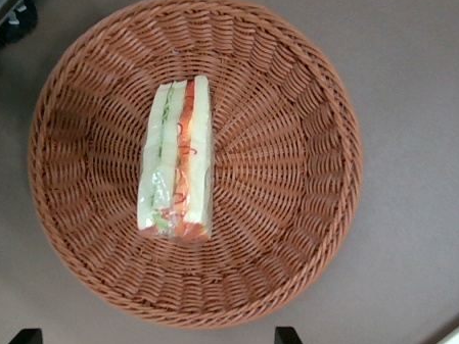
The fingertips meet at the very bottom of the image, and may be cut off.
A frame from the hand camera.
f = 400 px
In the gripper frame, where vertically is the basket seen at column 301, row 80 compared with the gripper's line of pointing?
Answer:
Just 13.0 cm up.
How far above or below the gripper's pointing line does the soft sandwich sit in the in-hand camera?
Answer:
6.6 cm up relative to the gripper axis.
How much more must the gripper move forward for its fingers to be level with the basket?
Answer:
It's 19.8 cm.
Tell me the distance from the camera to the soft sandwich.
Answer:
Estimated at 29.7 cm.
Is the basket rightward of where the gripper currently is? Reply YES or NO.
Answer:
YES
